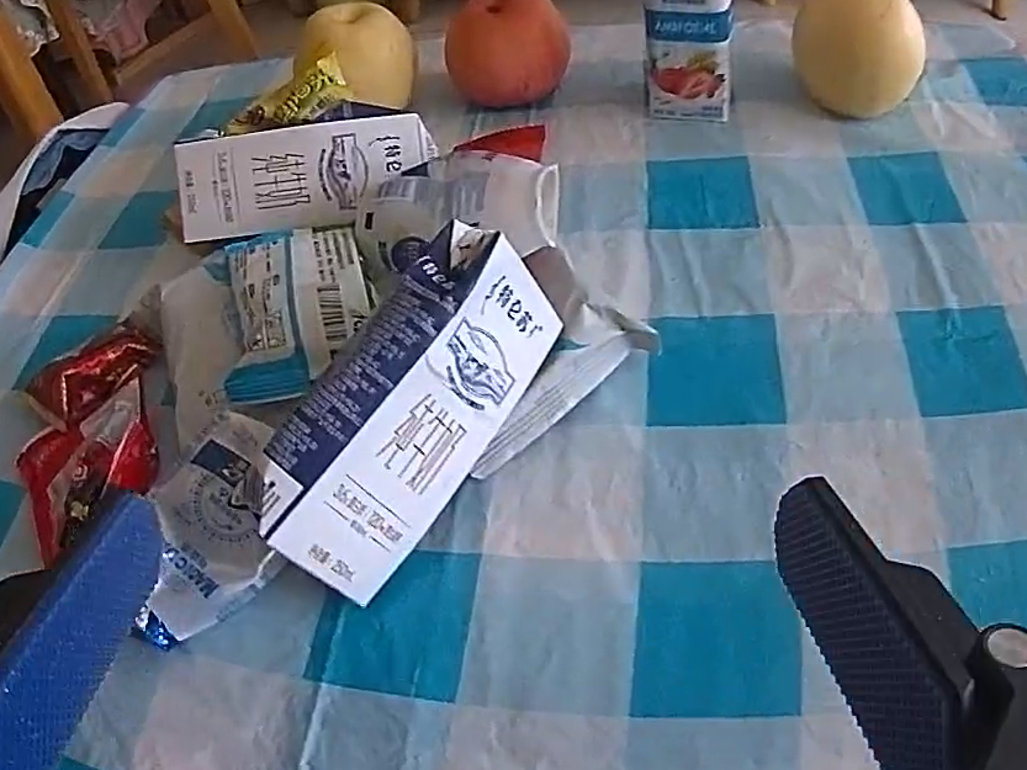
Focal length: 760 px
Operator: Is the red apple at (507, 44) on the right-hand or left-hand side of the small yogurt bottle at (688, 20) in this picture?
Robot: left
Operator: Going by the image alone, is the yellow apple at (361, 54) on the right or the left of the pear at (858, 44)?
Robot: left
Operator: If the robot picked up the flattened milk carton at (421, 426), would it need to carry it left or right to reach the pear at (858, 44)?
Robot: right
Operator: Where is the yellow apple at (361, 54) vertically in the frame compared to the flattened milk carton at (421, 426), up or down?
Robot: up
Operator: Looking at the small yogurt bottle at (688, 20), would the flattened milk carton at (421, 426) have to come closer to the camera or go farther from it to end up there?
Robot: farther
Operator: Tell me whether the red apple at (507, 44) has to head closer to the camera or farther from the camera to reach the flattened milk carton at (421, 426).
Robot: closer
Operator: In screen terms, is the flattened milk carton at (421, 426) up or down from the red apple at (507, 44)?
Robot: down
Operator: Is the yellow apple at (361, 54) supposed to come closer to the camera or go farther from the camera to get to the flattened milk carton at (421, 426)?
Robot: closer
